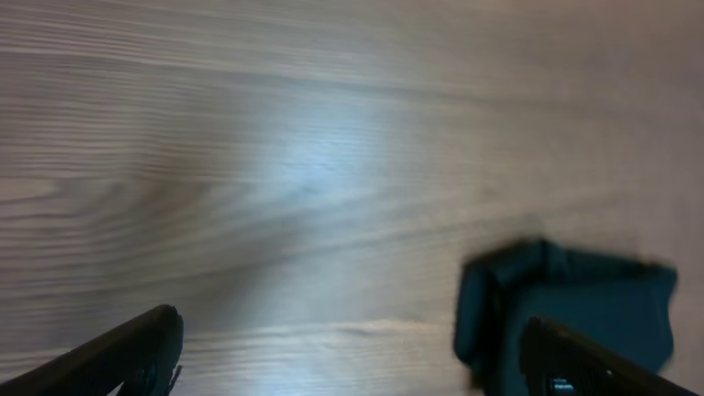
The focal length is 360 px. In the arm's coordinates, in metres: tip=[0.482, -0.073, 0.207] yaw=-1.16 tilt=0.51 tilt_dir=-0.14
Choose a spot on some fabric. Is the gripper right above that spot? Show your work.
Fabric: pixel (602, 293)
Spot straight below the gripper: (280, 233)
Offset right in the picture ~ 0.291 m
Offset up in the picture ~ -0.056 m
Picture right, in the arm's axes = (cos(yaw), sin(yaw)) = (cos(-1.16), sin(-1.16)) = (0.399, -0.917)
Picture up, in the arm's axes = (-sin(yaw), cos(yaw)) = (0.917, 0.399)
Move = offset right * picture right + offset up * picture up = 0.291 * (0.399, -0.917) + (-0.056) * (0.917, 0.399) = (0.065, -0.289) m
Target = tip + move = (0.482, -0.073) + (0.065, -0.289) = (0.547, -0.362) m
Distance to move = sqrt(0.065**2 + (-0.289)**2) = 0.296 m
Lined up (within 0.02 m)? 0.296 >= 0.02, so no
